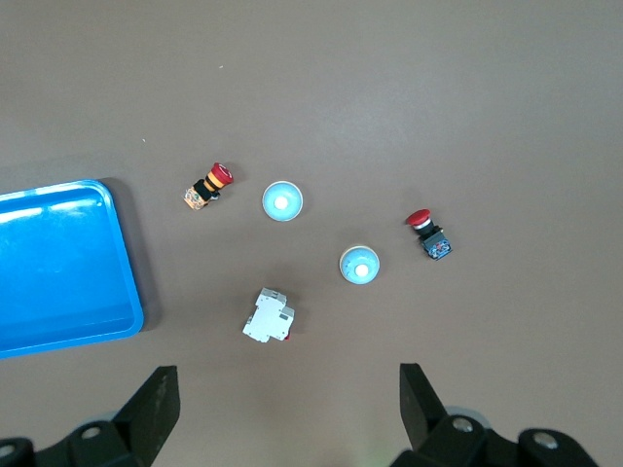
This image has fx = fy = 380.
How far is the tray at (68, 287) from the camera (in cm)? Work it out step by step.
Physical span ≈ 25.9 cm
Opposite edges: (46, 187), (73, 345)
Span in the image = √((73 − 46)² + (345 − 187)²) = 160 px
Distance = focal length × physical span / span in the image = 380 × 25.9 / 160 = 61.5 cm
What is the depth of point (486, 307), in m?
0.63
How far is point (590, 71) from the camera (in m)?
0.56
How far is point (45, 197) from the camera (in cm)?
59.0
